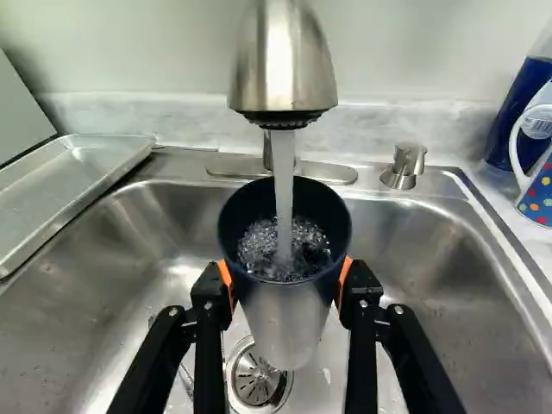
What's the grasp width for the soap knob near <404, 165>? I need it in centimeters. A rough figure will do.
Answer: 5
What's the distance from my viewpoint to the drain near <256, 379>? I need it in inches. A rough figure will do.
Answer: 13
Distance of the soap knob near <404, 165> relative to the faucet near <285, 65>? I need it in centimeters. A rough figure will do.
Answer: 29
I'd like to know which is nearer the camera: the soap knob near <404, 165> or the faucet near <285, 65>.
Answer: faucet
